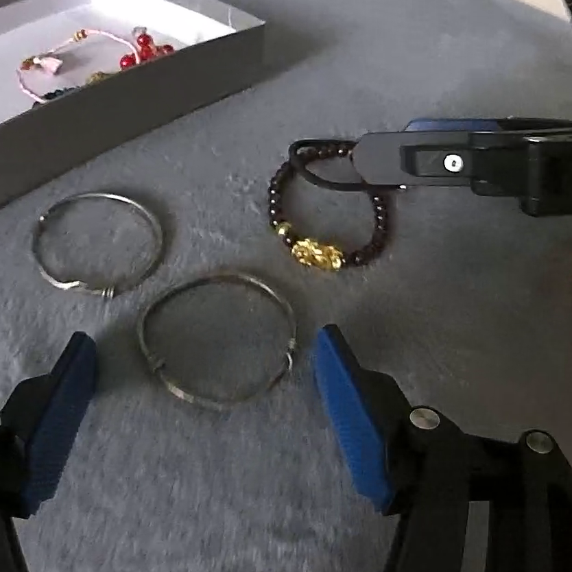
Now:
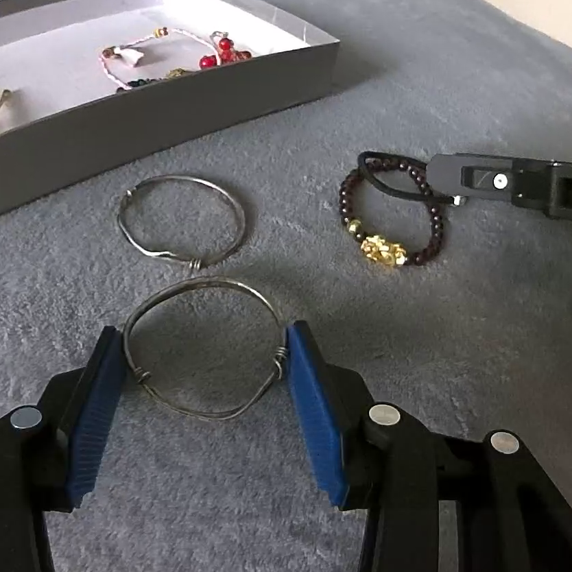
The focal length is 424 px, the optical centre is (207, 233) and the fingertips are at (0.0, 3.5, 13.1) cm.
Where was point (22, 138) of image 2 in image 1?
out of view
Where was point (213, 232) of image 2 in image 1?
[129, 252]
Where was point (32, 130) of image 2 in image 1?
out of view
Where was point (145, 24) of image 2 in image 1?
[69, 26]
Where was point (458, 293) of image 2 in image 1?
[405, 290]
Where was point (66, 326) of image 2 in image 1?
out of view
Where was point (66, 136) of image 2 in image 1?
out of view
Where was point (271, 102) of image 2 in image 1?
[197, 97]
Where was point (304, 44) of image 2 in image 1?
[230, 30]
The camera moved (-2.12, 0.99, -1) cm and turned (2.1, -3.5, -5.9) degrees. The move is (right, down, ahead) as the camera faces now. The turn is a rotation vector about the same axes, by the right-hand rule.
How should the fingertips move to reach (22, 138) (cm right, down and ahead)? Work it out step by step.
Match in image 1: out of view, so can't triangulate
Estimated depth: about 13.7 cm
Right of the camera: about -6.5 cm
Down from the camera: about -3.4 cm
Offset = (right, down, depth) - fingertips = (-6.5, -3.4, 13.7) - (0.0, 3.5, 13.1) = (-6.5, -6.9, 0.6) cm
Between the fingers? no
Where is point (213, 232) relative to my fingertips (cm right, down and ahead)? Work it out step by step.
Match in image 1: (129, 252)
Lens distortion: small
Without the rotation = (129, 252) rotated by (-2.1, 3.5, 5.9) degrees = (153, 261)
Disparity in x = 153 - 213 = -60 px
Pixels from centre = 153 - 207 = -54 px
Depth = (focal length * move right - pixels from centre * move ahead) / disparity = (424 * (-2.12) - (-54) * (-1)) / (-60) = (-898.88 - 54) / (-60) = -952.88 / (-60) = 15.9 cm
Right of the camera = (x - centre x) * depth / focal length = (213 - 207) * 15.9 / 424 = 0.2 cm
Down from the camera = (y - centre y) * depth / focal length = (232 - 233) * 15.9 / 424 = 0.0 cm
Offset = (right, down, depth) - fingertips = (0.2, 0.0, 15.9) - (0.0, 3.5, 13.1) = (0.2, -3.5, 2.8) cm
Between the fingers? no
